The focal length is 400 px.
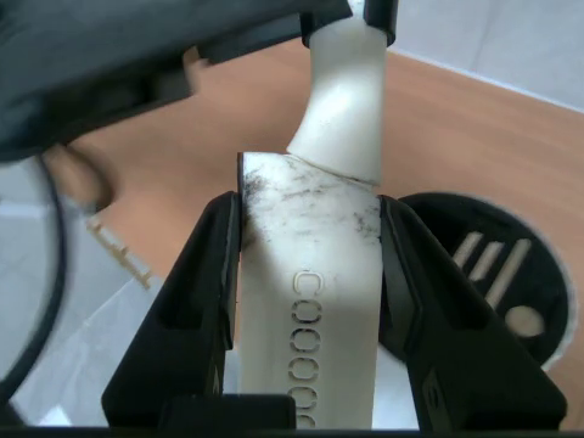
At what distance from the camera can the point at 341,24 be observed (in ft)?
0.38

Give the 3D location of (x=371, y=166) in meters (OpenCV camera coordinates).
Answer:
(0.025, -0.017, 0.125)

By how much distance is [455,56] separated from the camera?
707 mm

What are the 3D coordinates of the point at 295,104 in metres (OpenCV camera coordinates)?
(0.005, -0.207, 0.715)

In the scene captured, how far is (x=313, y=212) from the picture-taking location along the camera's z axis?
0.12 m

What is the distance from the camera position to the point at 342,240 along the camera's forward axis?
0.405 feet

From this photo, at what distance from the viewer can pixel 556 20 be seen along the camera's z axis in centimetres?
57.2

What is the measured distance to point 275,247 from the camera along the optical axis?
0.403ft

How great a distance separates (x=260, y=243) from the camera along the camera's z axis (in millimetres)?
124

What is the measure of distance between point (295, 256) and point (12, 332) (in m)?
1.47

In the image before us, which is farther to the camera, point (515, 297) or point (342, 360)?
point (515, 297)

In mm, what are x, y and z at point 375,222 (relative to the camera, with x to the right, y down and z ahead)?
(26, 1, 126)

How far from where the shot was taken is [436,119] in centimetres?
65.6

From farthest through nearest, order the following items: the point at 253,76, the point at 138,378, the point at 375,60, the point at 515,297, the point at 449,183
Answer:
the point at 253,76, the point at 449,183, the point at 515,297, the point at 375,60, the point at 138,378

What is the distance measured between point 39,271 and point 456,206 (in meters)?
1.26

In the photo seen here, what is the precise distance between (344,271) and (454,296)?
0.118ft

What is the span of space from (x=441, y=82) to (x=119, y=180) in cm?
58.1

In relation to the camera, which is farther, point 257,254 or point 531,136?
point 531,136

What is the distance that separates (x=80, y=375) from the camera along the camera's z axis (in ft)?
4.43

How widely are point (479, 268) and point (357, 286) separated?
0.637 feet

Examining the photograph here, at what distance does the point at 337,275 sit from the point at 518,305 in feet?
0.66

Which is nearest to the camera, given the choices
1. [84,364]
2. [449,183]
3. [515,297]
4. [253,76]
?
[515,297]

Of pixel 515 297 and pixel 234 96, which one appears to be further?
pixel 234 96
